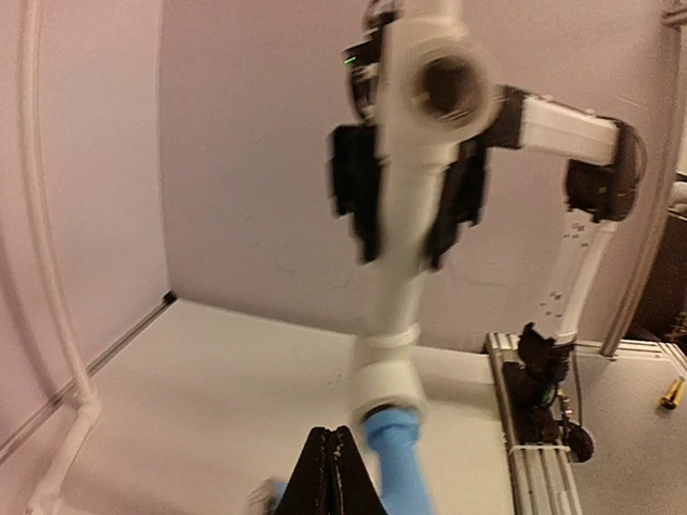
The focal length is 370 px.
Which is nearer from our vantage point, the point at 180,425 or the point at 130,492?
the point at 130,492

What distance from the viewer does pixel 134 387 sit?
533 mm

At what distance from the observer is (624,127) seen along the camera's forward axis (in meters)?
0.338

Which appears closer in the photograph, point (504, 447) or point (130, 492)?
point (130, 492)

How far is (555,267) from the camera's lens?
467 mm

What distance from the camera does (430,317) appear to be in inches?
28.92

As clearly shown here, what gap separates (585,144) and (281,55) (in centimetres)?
52.7

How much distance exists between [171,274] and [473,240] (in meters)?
0.681

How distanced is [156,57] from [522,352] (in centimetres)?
88.9

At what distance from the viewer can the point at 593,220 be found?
0.404m

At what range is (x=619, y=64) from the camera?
47.8 centimetres

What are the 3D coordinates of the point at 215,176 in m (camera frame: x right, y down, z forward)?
(-0.262, -0.165, 0.714)

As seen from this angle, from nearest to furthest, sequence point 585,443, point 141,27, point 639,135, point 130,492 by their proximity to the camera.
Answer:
point 130,492, point 585,443, point 639,135, point 141,27

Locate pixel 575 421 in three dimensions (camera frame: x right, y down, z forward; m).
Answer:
(0.397, 0.281, 0.503)

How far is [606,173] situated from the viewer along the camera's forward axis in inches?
14.48

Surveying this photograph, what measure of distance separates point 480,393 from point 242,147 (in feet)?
2.104

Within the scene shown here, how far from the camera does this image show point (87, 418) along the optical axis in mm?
435

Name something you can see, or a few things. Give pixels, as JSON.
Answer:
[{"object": "faucet", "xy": [395, 458]}]
